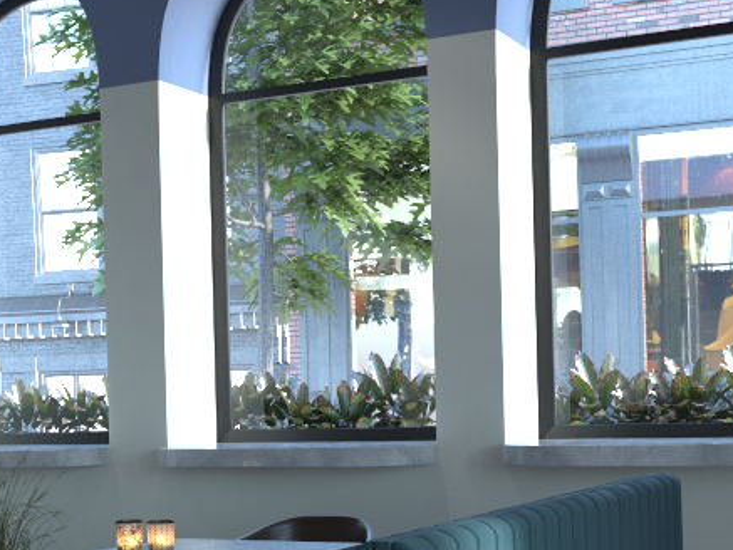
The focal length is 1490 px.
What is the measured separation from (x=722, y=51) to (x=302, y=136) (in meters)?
1.90

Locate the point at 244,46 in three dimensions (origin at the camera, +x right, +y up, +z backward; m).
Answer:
(-0.59, 1.10, -7.26)

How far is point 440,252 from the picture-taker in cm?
628

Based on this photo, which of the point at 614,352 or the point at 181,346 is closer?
the point at 614,352

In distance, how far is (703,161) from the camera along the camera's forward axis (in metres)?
6.39

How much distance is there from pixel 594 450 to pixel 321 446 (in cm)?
116

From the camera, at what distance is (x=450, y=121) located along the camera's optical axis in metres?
6.30

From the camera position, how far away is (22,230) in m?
7.71

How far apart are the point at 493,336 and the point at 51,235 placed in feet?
8.67

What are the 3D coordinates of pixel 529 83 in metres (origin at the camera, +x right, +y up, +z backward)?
(0.69, 0.82, -6.66)

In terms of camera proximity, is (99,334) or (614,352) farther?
(99,334)

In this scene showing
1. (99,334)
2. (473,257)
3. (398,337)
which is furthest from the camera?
(99,334)

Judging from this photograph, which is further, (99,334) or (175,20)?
(99,334)

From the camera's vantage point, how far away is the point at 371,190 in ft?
22.8

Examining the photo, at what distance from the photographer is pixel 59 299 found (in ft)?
24.9

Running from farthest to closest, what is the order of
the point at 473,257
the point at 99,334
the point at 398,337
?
the point at 99,334 → the point at 398,337 → the point at 473,257

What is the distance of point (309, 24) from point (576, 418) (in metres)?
2.23

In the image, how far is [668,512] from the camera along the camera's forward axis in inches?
171

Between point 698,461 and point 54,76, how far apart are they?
394 cm

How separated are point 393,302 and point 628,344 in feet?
3.54

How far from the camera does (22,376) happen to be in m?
7.66

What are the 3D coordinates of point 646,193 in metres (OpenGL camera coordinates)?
(1.16, 0.33, -6.47)

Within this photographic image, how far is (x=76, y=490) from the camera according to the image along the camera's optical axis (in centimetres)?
690
